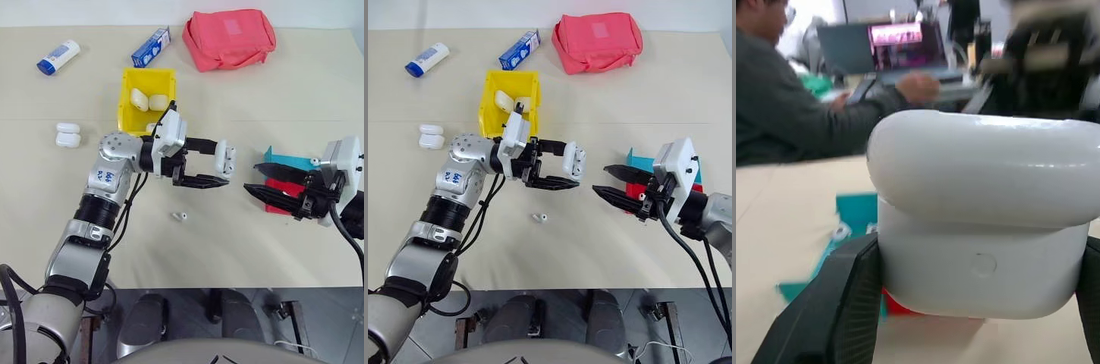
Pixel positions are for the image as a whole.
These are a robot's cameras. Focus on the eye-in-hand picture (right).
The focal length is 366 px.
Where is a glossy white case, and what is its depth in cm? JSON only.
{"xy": [995, 217], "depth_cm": 7.6}
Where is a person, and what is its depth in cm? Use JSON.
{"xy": [752, 87], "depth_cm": 83.0}
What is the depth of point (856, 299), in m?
0.07
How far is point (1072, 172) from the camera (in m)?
0.07
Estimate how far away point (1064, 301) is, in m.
0.09
